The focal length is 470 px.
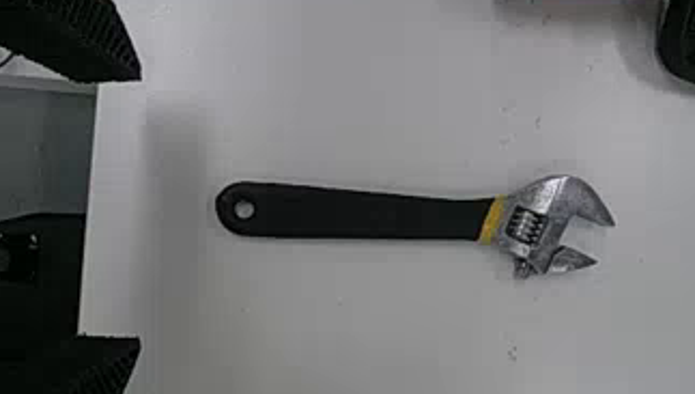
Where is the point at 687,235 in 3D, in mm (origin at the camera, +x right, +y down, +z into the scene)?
(181, 21, 263)

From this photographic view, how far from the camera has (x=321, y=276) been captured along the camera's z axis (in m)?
0.23

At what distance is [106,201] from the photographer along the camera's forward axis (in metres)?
0.21

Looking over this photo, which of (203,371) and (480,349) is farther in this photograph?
(480,349)

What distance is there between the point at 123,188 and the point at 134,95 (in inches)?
1.75

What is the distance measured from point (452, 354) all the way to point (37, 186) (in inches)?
34.66

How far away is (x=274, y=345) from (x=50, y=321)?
48.5 cm

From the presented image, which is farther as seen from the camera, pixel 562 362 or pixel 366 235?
pixel 562 362

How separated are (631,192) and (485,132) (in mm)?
87

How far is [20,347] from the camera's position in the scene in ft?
1.81

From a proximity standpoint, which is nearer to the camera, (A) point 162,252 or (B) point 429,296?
(A) point 162,252

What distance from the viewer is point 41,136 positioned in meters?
0.84

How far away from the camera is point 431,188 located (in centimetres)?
23.9

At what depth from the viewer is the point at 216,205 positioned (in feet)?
0.71

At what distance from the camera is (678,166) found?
0.26m

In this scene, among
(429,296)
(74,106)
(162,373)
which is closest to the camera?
(162,373)

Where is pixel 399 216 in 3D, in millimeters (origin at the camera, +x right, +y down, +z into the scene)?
(24, 9, 227)

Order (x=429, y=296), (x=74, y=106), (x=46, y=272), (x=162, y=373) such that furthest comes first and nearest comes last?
(x=74, y=106) → (x=46, y=272) → (x=429, y=296) → (x=162, y=373)

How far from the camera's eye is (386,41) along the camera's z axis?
239 mm

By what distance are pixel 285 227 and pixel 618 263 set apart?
177 mm

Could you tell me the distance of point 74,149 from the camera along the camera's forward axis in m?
0.85

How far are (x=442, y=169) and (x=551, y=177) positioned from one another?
5.4 cm

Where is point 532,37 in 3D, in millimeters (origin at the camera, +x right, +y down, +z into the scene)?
(96, -83, 252)
